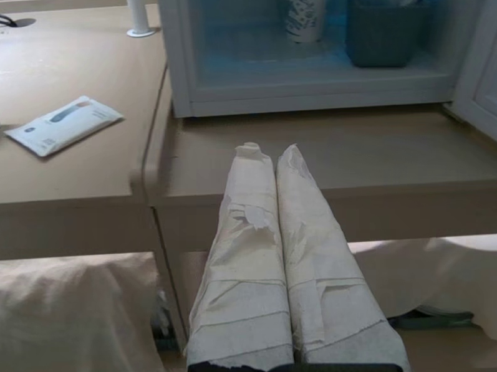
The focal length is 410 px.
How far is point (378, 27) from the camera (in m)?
0.471
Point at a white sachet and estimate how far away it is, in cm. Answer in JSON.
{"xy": [85, 116], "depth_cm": 54.2}
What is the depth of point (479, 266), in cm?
68.8
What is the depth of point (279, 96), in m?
0.503
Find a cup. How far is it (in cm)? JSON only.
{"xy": [307, 7], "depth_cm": 54.0}
